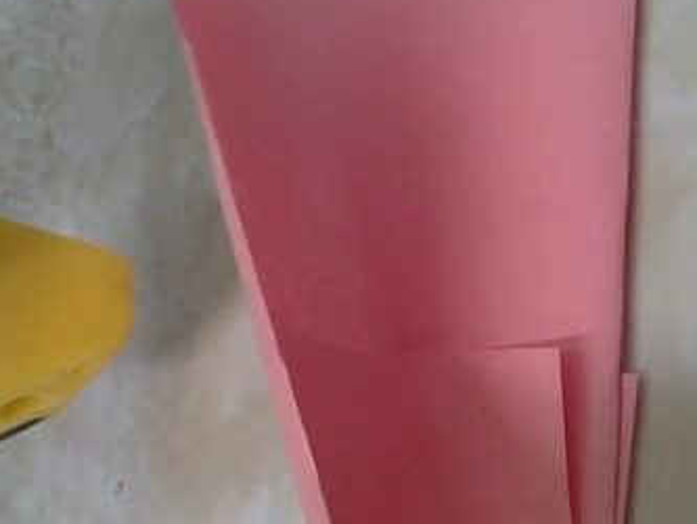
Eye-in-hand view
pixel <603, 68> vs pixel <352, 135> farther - Pixel <352, 135>.
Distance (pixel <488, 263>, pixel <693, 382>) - 3 cm.
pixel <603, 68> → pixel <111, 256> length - 8 cm.
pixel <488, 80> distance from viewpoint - 10 cm.
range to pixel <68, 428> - 24 cm.
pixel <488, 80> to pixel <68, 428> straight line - 18 cm.
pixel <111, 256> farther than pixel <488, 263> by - 3 cm.
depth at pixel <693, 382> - 8 cm.
